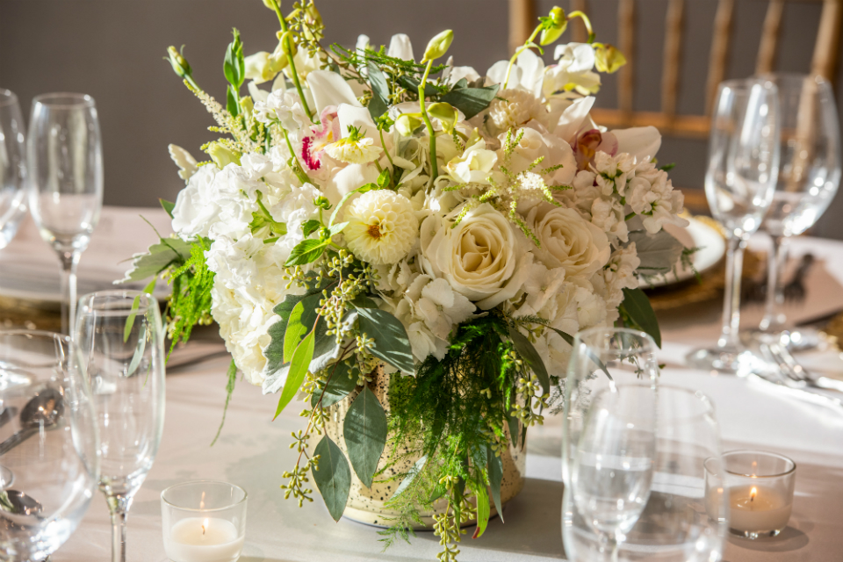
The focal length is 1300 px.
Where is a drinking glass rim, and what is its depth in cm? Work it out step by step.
Location: (671, 388)
Edge pixels: (601, 388), (713, 406)
Span in pixels = √((713 − 601)² + (406 − 388)²) = 113 px
Real span ≈ 5.5 cm
Depth = focal length × real span / span in pixels = 1300 × 5.5 / 113 = 63.3 cm
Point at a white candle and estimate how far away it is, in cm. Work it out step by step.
Location: (758, 508)
Edge pixels: (729, 506), (789, 512)
Span in pixels = √((789 − 729)² + (512 − 506)²) = 60 px
Real span ≈ 3.8 cm
Depth = focal length × real span / span in pixels = 1300 × 3.8 / 60 = 82.3 cm
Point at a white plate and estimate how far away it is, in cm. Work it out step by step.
Location: (698, 257)
Edge pixels: (642, 288), (716, 230)
Span in pixels = √((716 − 642)² + (288 − 230)²) = 94 px
Real span ≈ 9.2 cm
Depth = focal length × real span / span in pixels = 1300 × 9.2 / 94 = 127.2 cm
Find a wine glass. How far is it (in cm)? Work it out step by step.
Location: (738, 198)
Edge pixels: (723, 371), (749, 79)
Span in pixels = √((749 − 723)² + (371 − 79)²) = 293 px
Real span ≈ 24.9 cm
Depth = focal length × real span / span in pixels = 1300 × 24.9 / 293 = 110.5 cm
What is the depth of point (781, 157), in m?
1.117
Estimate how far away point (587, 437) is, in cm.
64.7
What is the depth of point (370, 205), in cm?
75.7
